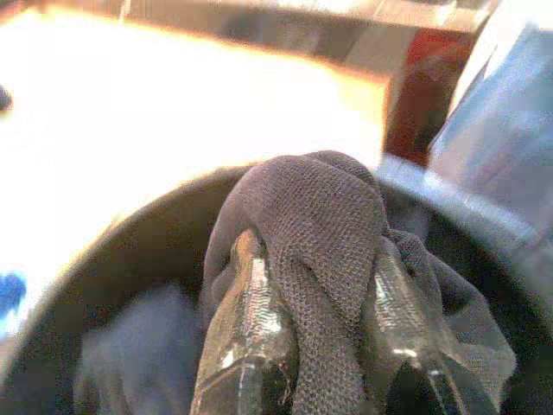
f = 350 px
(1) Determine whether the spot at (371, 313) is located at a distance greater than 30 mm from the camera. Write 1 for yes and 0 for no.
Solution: 1
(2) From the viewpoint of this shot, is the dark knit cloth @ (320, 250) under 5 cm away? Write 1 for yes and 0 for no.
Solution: 0
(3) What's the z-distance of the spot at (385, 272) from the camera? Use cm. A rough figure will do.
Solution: 7
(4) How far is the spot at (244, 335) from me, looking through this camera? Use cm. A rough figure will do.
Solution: 6
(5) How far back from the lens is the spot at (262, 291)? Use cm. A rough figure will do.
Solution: 7
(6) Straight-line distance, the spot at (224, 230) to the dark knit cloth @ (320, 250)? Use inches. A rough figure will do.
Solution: 2
